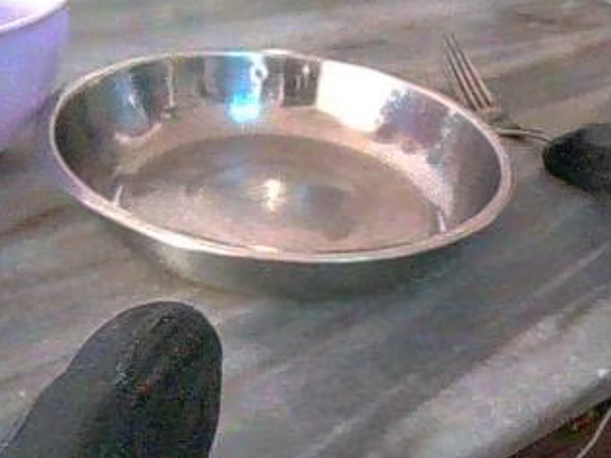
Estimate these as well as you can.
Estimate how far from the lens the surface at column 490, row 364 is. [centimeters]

22.8 cm.

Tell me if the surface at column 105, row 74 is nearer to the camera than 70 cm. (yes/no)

Yes.

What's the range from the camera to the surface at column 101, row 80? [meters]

0.293 m.

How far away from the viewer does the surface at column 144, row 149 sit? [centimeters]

29.4 cm.

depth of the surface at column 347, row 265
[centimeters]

22.8 cm.

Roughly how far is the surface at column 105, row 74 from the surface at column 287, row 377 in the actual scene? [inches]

5.5 in.

